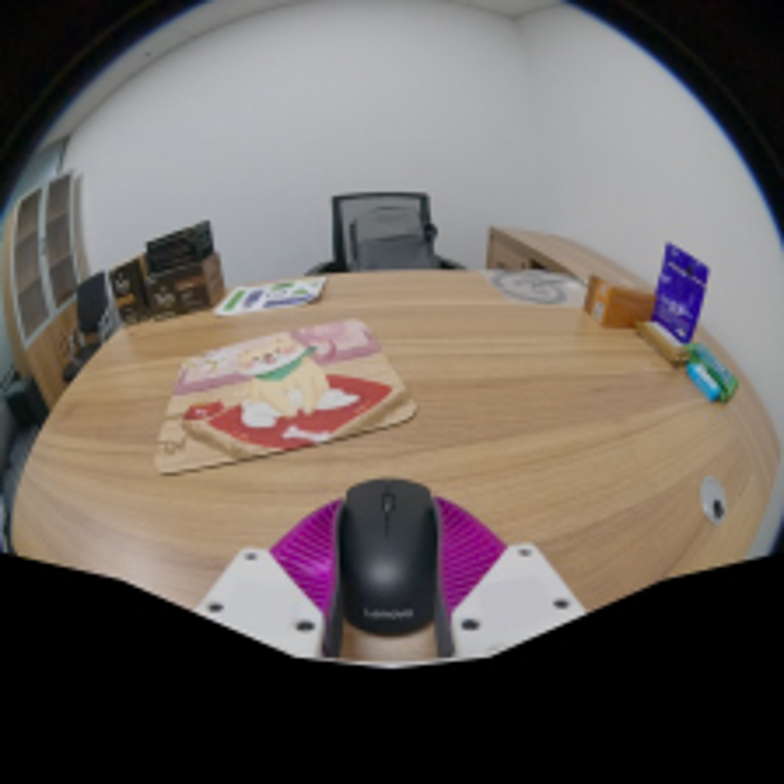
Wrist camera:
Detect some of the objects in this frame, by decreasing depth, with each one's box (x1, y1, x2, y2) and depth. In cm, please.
wooden cabinet: [486, 228, 651, 290], 108.5 cm
black mesh office chair: [308, 192, 466, 276], 107.9 cm
dark brown box: [147, 252, 224, 322], 45.9 cm
cartoon dog mouse pad: [154, 318, 416, 472], 29.1 cm

